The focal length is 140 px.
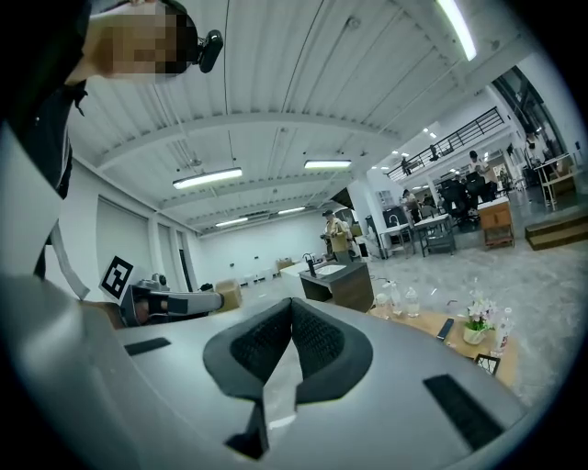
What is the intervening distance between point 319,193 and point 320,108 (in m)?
3.679

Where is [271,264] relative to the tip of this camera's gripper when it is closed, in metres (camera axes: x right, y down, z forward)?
(-0.857, 1.236, 5.183)

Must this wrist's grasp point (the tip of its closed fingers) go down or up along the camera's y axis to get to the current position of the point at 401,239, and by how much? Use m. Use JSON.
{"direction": "down", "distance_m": 0.136}

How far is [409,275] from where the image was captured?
6.486 ft

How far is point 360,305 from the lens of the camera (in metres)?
1.186

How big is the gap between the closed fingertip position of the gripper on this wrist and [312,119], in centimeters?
231.8

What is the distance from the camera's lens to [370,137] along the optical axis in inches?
95.81

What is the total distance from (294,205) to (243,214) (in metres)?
1.904

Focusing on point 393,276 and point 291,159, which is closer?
point 393,276

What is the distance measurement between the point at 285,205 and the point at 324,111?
3.572m

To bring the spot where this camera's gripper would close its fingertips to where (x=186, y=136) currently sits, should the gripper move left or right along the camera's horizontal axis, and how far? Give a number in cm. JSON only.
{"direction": "left", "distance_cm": 123.4}

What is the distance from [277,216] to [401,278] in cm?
452.8

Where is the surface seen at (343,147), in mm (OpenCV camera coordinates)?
(1085, -1857, 2689)

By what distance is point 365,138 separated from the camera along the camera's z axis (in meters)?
2.465

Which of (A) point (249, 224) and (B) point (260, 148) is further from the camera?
(A) point (249, 224)

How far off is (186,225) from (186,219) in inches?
7.41

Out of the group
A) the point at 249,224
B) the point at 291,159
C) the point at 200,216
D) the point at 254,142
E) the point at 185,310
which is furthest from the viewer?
the point at 249,224

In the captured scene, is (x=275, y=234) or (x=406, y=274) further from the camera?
(x=275, y=234)

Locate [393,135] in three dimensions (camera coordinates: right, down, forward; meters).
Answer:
(2.237, -2.162, 2.342)

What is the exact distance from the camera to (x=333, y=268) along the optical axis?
155.4 cm

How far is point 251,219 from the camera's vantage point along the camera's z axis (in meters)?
5.252

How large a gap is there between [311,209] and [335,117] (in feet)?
13.035

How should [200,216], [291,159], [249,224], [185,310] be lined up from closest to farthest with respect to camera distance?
[185,310]
[291,159]
[200,216]
[249,224]

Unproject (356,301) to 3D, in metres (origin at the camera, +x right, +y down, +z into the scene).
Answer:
(0.602, 0.667, 1.179)

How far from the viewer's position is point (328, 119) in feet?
5.831

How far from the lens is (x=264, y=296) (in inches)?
138.61

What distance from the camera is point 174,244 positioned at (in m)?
3.274
